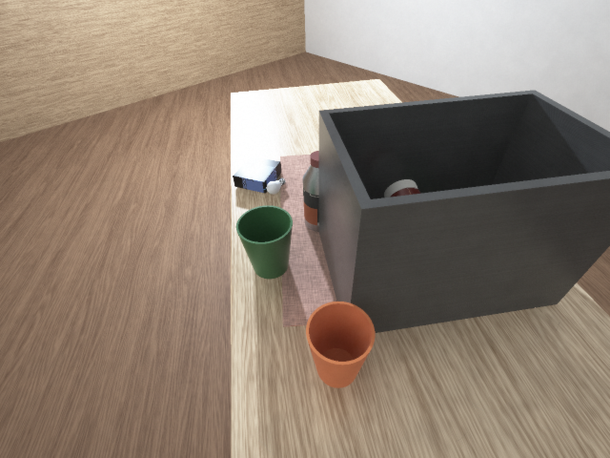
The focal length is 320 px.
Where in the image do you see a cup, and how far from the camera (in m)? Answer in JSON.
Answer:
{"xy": [265, 230], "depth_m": 0.505}

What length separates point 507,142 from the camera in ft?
1.576

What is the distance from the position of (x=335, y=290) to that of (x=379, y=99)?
727mm

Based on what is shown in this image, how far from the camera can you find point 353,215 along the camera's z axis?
0.993 feet

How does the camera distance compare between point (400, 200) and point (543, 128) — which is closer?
point (400, 200)

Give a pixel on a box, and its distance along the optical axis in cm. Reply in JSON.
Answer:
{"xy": [257, 174], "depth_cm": 65.4}

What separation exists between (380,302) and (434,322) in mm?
106

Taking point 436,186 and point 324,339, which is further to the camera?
point 436,186

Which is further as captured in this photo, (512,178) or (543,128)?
(512,178)

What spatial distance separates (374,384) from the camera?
1.251 ft

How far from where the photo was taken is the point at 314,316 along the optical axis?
13.83 inches

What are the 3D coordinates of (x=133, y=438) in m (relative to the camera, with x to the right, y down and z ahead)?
(-0.596, 0.728, 1.120)

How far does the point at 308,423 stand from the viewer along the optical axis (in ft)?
1.161

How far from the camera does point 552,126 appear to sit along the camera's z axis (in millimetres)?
408

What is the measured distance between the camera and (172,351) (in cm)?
134.5

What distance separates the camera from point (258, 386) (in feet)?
1.257

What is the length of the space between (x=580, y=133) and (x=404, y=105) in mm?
201

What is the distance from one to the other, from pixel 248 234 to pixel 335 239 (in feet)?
0.482

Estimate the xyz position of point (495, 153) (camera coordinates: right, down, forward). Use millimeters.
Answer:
(290, -115, 490)
